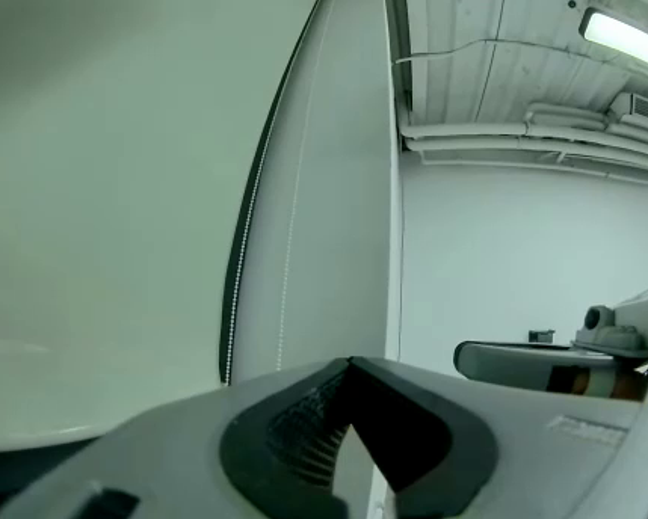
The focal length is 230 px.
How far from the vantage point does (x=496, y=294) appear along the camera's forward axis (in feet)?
4.59

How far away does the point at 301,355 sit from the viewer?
0.977ft

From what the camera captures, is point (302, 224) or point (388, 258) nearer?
point (388, 258)

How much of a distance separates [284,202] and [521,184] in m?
2.07

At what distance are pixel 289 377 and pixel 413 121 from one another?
1795 millimetres

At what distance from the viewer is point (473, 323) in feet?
4.66

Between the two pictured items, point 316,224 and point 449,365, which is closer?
point 316,224

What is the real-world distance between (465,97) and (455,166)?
0.57 metres

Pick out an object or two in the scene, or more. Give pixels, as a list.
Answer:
- blind (80, 139)

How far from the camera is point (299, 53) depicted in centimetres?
45.3

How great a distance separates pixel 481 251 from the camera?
148.8cm

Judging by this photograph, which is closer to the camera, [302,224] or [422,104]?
[302,224]

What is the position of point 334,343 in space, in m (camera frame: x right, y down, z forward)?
(0.013, 0.109, 0.286)

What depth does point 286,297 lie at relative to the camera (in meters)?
0.32

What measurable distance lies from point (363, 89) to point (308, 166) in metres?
0.19

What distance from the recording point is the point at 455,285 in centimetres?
151.1

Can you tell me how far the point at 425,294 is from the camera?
5.151ft

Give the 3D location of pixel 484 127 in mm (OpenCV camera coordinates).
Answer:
(1092, -911, 1215)
